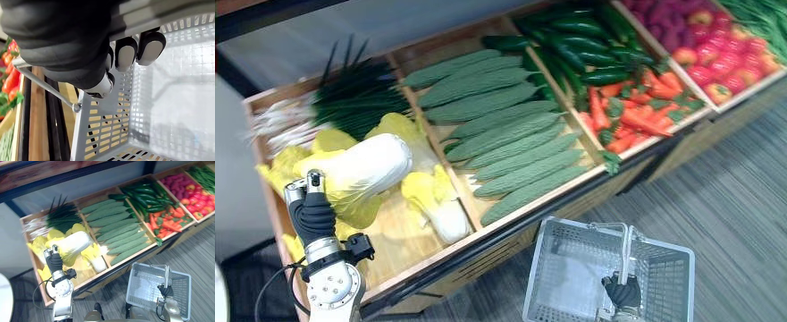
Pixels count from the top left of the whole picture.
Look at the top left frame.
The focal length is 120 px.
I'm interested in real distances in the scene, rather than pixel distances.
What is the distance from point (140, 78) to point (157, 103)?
0.082m

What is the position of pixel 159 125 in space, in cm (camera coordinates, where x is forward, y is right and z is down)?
(29.2, 12.8, 11.3)

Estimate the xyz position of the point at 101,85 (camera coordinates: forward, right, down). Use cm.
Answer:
(9.3, -0.5, 0.4)

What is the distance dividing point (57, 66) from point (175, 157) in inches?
12.48

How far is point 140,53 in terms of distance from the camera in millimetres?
99

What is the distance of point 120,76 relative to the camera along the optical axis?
0.314m

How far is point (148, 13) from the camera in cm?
5.8

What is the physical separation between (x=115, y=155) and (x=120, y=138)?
0.157 feet

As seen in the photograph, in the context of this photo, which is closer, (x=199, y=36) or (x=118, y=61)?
(x=118, y=61)

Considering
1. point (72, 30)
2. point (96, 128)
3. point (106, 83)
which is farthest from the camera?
point (96, 128)

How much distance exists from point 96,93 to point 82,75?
40 mm

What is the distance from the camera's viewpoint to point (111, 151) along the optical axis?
0.869ft

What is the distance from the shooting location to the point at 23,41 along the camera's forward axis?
50 mm

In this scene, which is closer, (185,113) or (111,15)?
(111,15)

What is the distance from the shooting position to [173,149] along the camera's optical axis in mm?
264

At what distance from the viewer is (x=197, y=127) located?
25.1 cm

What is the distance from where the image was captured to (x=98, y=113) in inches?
9.76
